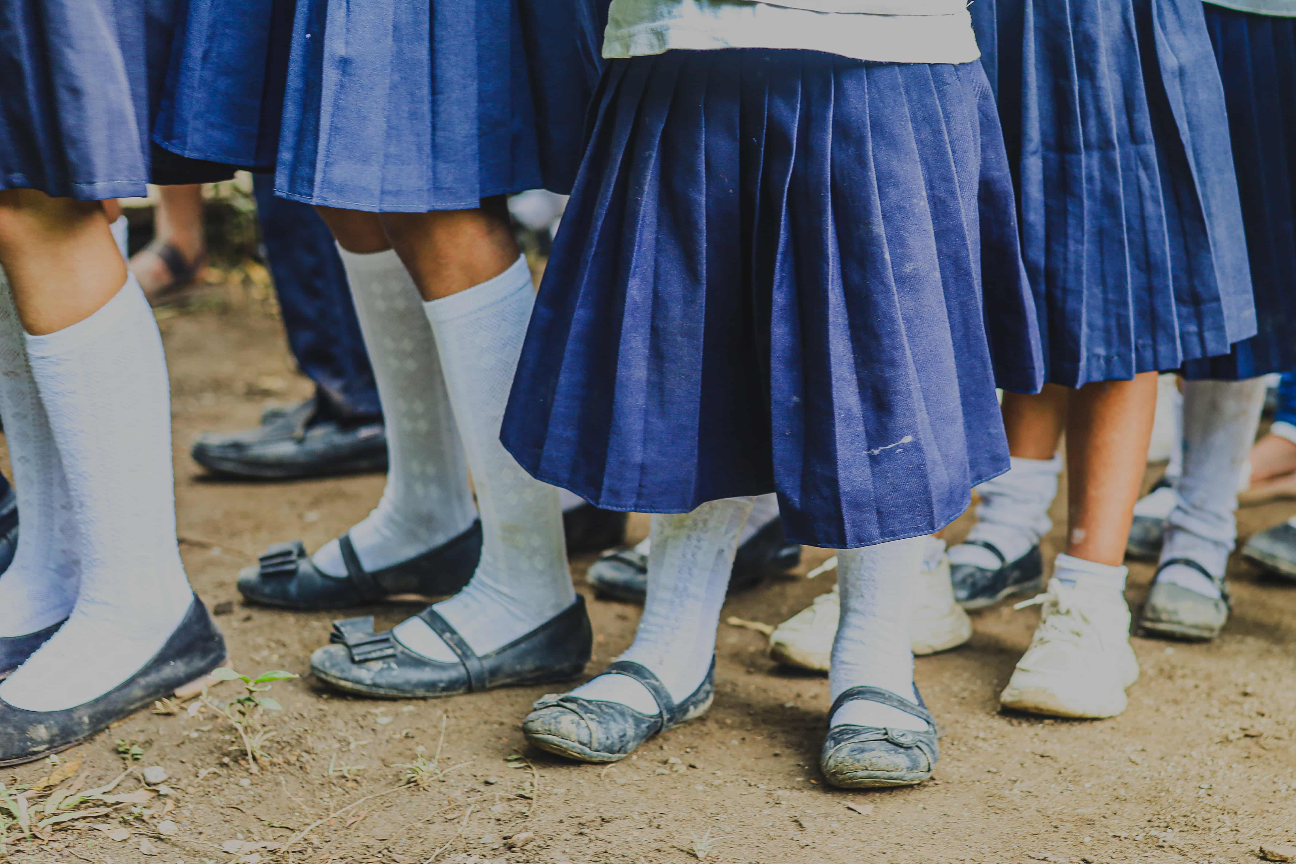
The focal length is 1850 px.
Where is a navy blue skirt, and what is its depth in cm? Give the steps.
Position in the image: (780, 293)
Endpoints: (508, 446), (1008, 169)
Span in the image = sqrt((1008 - 508)**2 + (446 - 169)**2) = 572 px
Physical span ~ 40.9 cm
Depth = focal length * physical span / span in the image = 1850 * 40.9 / 572 = 132.3 cm
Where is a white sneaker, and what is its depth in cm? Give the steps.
Position in the image: (922, 625)
Endpoints: (768, 646), (955, 602)
Span in the image = sqrt((955 - 768)**2 + (646 - 602)**2) = 192 px
Physical span ~ 17.4 cm
Depth = focal length * physical span / span in the image = 1850 * 17.4 / 192 = 167.7 cm
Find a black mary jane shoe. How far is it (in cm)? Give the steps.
Position in the image: (450, 679)
Endpoints: (311, 666), (589, 650)
Span in the image = sqrt((589 - 311)**2 + (666 - 650)**2) = 278 px
Physical span ~ 23.1 cm
Depth = focal length * physical span / span in the image = 1850 * 23.1 / 278 = 153.7 cm
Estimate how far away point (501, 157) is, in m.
1.43
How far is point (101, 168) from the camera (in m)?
1.32
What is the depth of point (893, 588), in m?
1.44
